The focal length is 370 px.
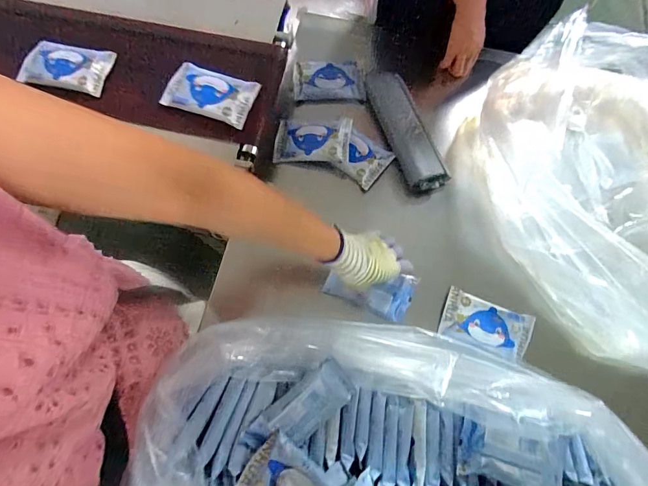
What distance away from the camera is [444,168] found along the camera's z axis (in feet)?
2.135

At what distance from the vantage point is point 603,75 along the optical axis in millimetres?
700

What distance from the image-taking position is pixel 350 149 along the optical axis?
0.668 meters

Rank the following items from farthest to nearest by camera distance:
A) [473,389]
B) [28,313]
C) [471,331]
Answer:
[471,331] > [473,389] > [28,313]

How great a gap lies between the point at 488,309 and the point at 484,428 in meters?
0.190

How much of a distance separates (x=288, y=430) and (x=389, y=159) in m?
0.468

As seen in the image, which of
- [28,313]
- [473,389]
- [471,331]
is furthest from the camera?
[471,331]

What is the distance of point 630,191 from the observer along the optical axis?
0.649 m

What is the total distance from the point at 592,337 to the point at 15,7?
3.704ft

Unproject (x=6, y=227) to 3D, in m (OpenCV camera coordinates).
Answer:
(-0.191, -0.010, 0.230)

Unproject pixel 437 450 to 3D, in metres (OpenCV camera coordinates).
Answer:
(0.151, 0.276, 0.487)

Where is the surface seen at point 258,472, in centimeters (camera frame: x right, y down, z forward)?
(-7.3, 26.0, 42.2)

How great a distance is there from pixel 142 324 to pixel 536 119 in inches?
28.71

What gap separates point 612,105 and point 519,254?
13.99 inches

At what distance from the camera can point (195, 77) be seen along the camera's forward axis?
0.615m

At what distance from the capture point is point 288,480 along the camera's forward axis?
0.403 meters

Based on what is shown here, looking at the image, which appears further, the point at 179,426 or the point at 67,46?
the point at 67,46

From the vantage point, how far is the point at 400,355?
18.48 inches

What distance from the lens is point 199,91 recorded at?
23.90 inches

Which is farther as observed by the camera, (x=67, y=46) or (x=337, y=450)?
(x=67, y=46)

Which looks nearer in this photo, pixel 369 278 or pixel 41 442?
pixel 41 442

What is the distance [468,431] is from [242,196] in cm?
41.0

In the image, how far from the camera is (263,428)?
1.445 ft
